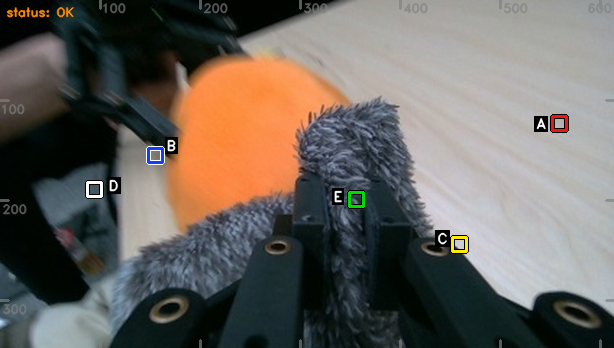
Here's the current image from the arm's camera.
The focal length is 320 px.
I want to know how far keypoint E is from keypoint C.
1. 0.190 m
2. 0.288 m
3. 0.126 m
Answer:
3. 0.126 m
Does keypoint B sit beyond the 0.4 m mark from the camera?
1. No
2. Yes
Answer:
1. No
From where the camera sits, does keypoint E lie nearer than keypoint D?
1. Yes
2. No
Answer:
1. Yes
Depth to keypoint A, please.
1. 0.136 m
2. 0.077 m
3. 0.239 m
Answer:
3. 0.239 m
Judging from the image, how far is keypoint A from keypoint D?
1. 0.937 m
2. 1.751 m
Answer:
2. 1.751 m
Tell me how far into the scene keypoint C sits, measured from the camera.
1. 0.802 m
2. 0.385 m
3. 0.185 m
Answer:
3. 0.185 m
